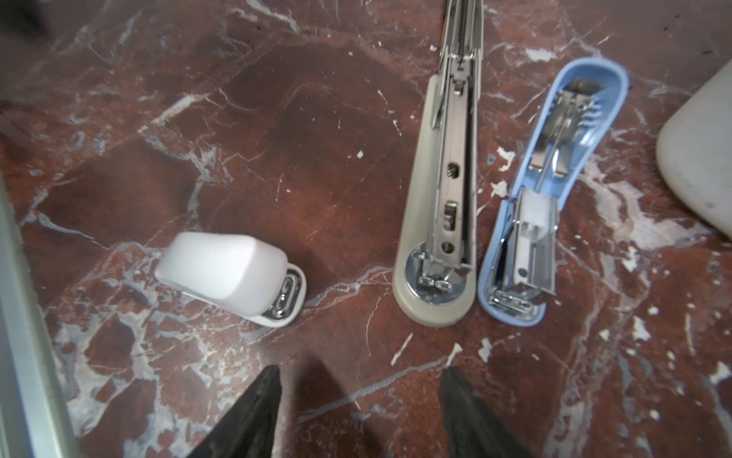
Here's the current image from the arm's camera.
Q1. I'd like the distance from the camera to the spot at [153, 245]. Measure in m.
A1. 0.142

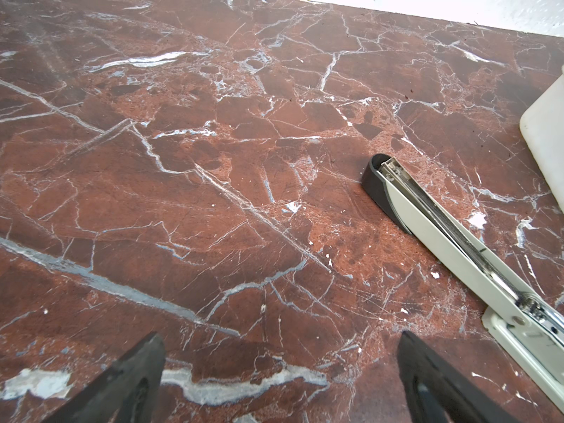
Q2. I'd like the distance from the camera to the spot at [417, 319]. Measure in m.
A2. 0.173

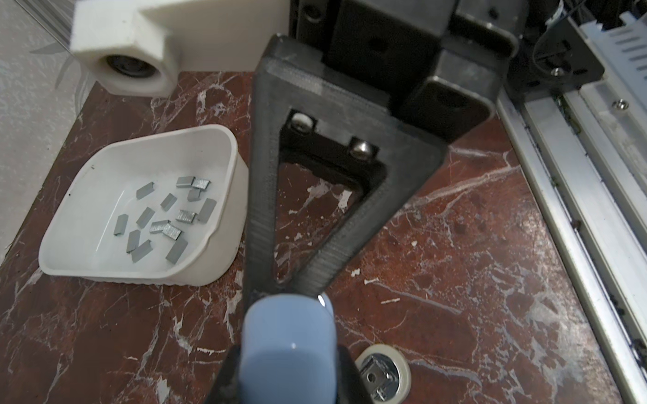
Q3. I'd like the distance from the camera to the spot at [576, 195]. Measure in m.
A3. 0.262

